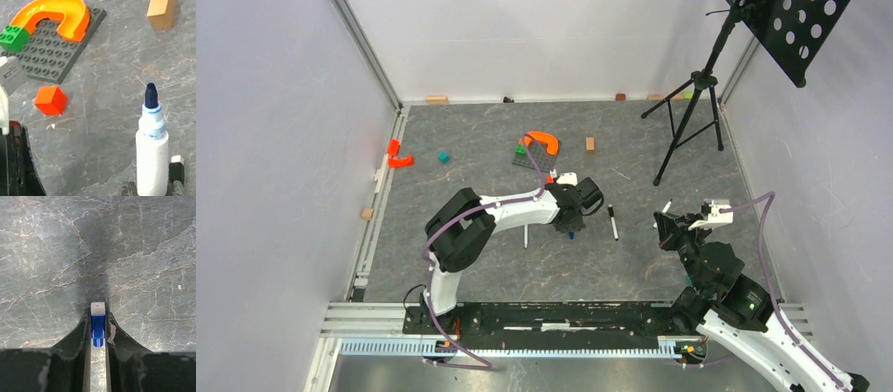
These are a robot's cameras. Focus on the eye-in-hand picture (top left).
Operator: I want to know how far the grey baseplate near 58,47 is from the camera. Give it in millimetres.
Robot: 582 mm
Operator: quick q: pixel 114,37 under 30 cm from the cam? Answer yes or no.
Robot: no
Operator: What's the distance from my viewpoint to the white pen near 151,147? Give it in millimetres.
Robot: 111 mm
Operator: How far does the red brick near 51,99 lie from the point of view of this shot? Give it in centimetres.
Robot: 50.1 cm
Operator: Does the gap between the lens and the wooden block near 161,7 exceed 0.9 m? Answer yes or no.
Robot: no
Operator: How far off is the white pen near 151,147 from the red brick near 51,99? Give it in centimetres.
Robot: 39.5 cm
